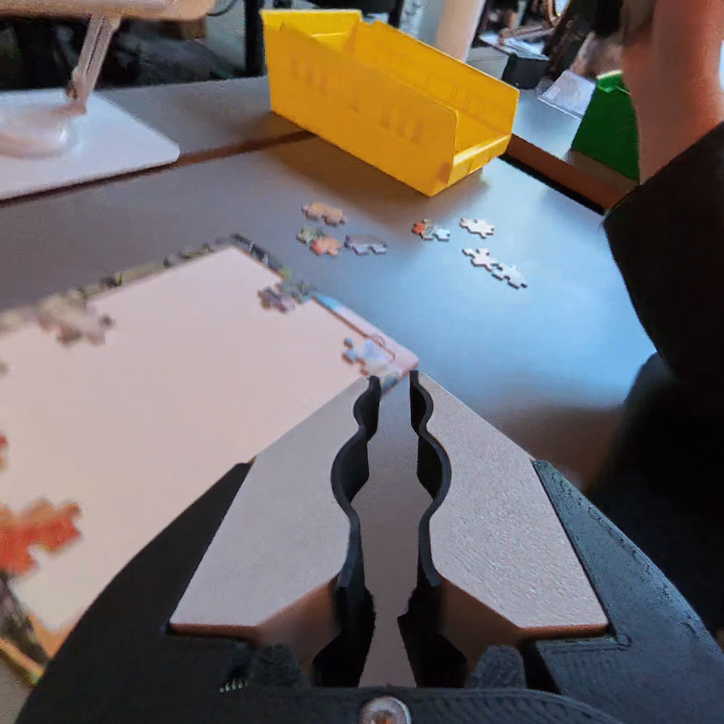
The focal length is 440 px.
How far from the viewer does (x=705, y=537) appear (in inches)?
10.74

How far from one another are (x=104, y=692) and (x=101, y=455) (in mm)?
235

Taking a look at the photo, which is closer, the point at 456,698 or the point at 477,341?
the point at 456,698

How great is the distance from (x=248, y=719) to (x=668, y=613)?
0.06m

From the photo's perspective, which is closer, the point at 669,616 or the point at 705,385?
the point at 669,616

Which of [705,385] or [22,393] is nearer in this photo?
[22,393]

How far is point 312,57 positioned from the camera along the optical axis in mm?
588

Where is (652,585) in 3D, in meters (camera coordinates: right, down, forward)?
(0.046, 0.035, 0.061)

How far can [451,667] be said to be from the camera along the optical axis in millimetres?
206

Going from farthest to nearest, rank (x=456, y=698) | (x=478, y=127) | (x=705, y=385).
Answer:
(x=478, y=127) → (x=705, y=385) → (x=456, y=698)

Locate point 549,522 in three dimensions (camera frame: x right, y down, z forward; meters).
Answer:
(0.035, 0.030, 0.074)

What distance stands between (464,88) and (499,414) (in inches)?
21.79

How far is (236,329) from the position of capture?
35.5 cm

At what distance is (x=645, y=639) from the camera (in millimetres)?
54

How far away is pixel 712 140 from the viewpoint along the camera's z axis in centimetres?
30.9

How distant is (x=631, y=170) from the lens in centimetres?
78.8

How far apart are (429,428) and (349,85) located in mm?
585

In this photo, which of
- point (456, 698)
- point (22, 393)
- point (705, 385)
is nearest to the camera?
point (456, 698)

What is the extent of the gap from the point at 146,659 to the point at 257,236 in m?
0.43

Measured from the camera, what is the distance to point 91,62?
482mm

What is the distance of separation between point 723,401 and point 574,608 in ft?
1.23

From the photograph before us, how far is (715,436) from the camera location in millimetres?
345

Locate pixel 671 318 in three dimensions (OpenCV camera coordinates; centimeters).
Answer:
(25.4, -3.3, 34.4)
